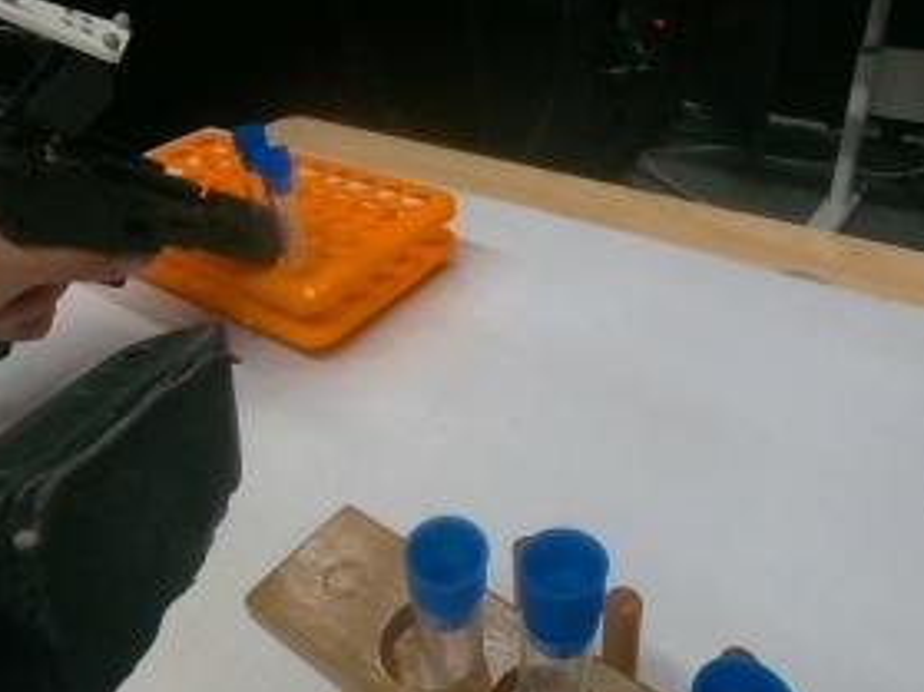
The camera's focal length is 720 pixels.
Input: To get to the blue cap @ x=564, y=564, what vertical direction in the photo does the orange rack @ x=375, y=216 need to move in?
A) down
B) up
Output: A
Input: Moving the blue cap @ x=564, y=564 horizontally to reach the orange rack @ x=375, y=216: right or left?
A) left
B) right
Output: A
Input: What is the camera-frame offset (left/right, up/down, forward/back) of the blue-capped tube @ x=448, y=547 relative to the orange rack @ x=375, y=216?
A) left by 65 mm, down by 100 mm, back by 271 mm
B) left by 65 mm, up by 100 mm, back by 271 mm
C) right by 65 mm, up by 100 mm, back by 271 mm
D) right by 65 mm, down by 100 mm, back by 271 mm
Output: D
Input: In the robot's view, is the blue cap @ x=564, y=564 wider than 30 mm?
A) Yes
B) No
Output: B
